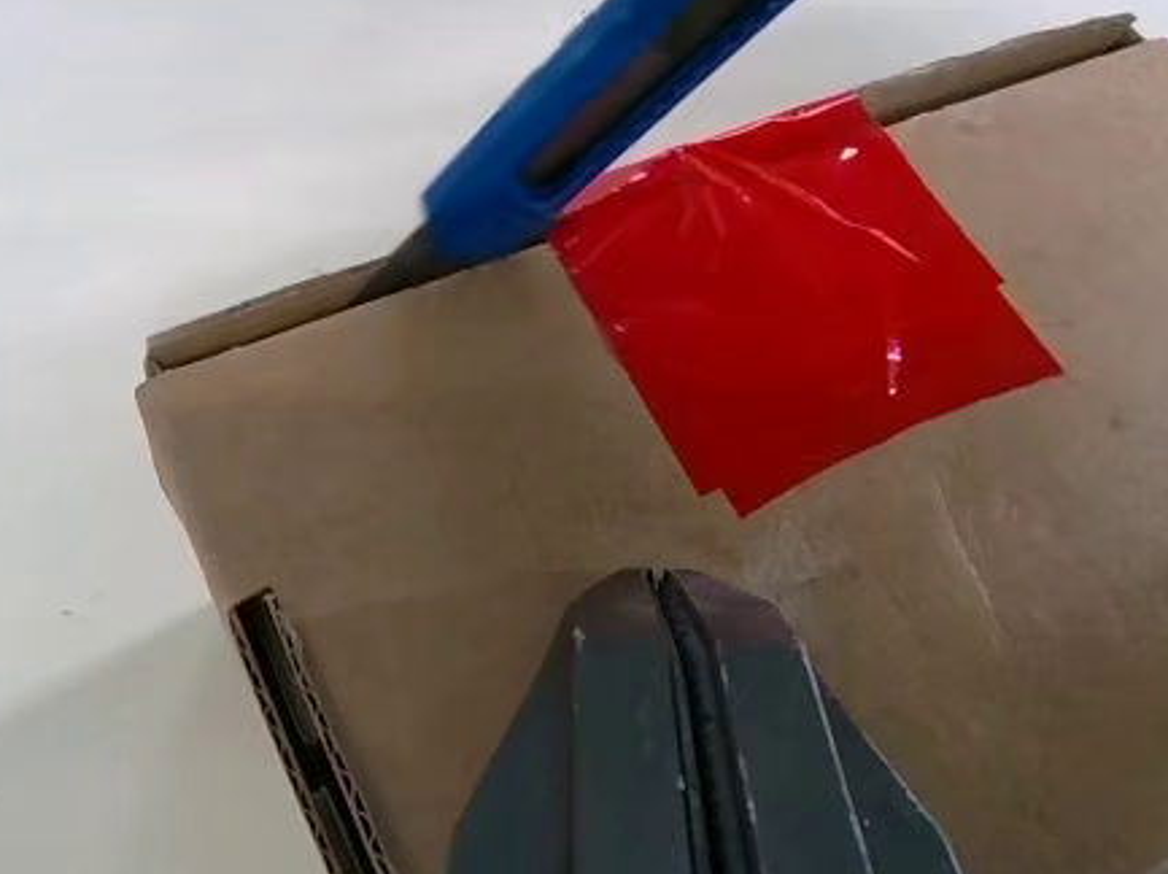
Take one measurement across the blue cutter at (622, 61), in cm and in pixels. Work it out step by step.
True size ≈ 1.4 cm
Edges: (586, 20), (666, 111)
Size in the image = √((666 - 586)² + (111 - 20)²) = 121 px
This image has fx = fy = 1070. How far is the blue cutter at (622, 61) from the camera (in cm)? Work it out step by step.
Distance = focal length × true size / size in the image = 1070 × 1.4 / 121 = 12.4 cm
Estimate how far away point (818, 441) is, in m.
0.115
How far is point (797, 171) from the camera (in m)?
0.133
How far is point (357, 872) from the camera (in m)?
0.093
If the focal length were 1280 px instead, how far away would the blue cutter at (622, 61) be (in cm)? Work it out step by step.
Distance = focal length × true size / size in the image = 1280 × 1.4 / 121 = 14.8 cm
